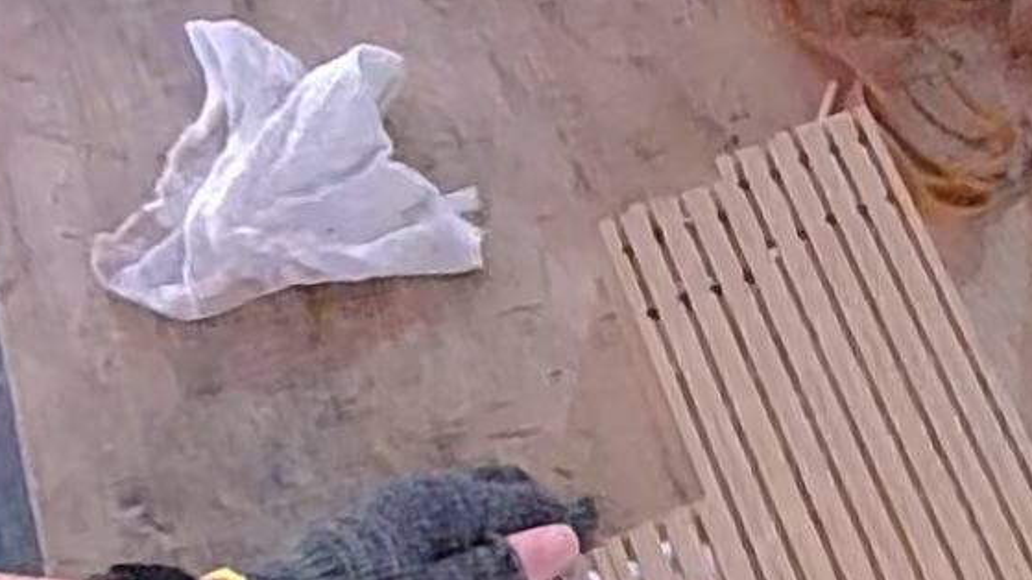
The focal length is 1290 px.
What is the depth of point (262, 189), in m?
0.598
